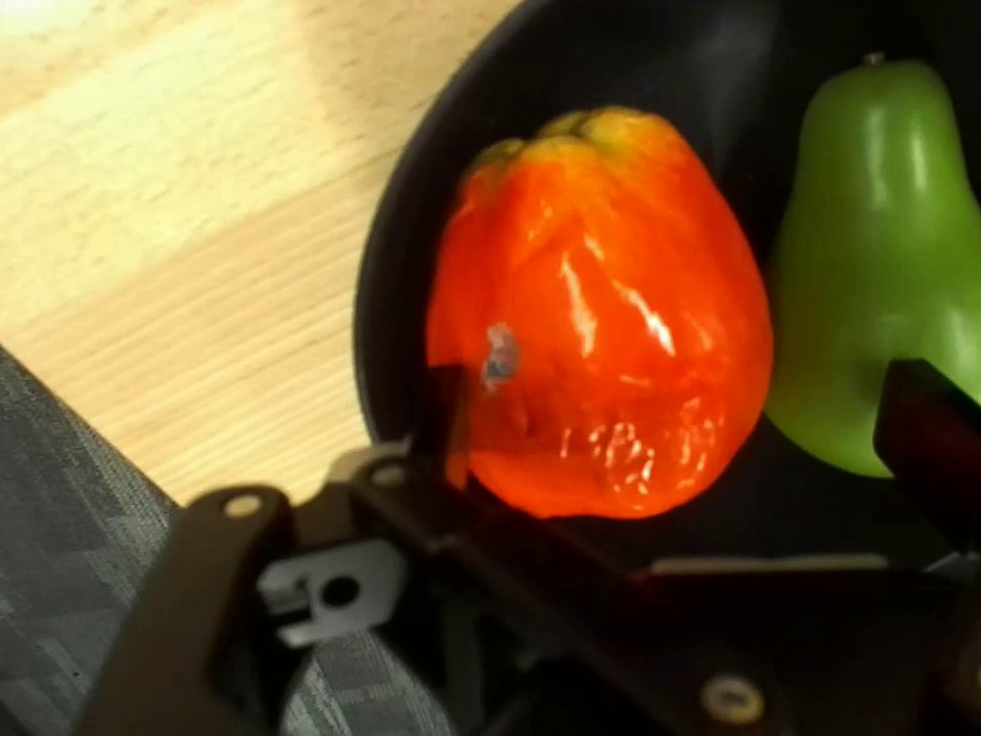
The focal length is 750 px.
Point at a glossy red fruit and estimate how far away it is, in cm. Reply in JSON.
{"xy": [599, 315], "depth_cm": 13.9}
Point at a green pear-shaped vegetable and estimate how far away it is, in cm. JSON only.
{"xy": [894, 279], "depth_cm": 16.5}
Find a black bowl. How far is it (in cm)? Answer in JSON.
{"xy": [704, 62], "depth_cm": 18.0}
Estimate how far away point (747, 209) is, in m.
0.200
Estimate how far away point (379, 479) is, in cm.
11.0
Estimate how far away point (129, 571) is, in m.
1.411
